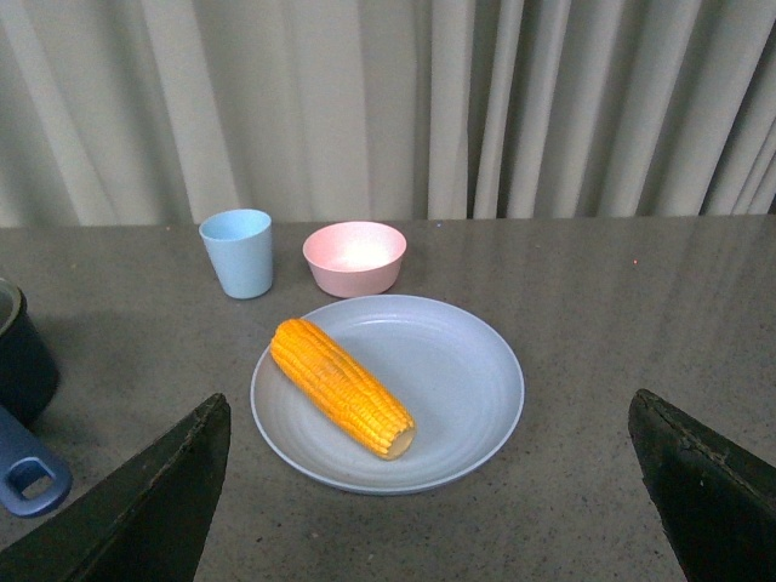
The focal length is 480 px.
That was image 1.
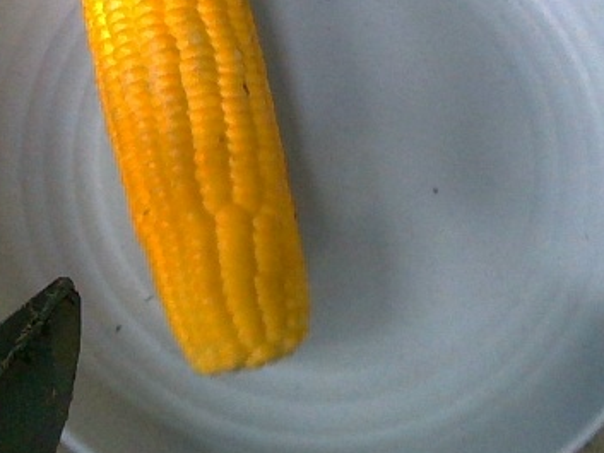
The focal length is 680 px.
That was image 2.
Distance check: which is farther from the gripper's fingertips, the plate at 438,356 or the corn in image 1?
plate
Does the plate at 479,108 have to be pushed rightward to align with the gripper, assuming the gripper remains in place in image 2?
No
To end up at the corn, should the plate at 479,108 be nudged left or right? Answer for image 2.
left
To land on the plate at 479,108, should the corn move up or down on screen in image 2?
down
